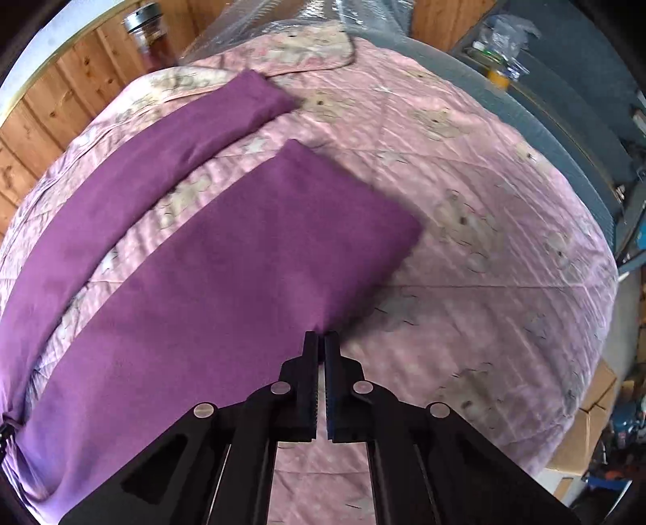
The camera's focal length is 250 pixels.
Camera distance of pixel column 229, row 259? Roughly is fine.
15 centimetres
How far is pixel column 229, row 129 from me, looking through this camera? Roughly is fine.
20 centimetres
Locate a purple garment and estimate the distance from the camera (centimeters). If something is missing from the image, reply "none".
column 250, row 259, 15 centimetres
How much is the distance from the pink quilt at column 463, row 282 to pixel column 231, row 402? Roughly is fine. If something is missing from the image, reply "none".
17 centimetres
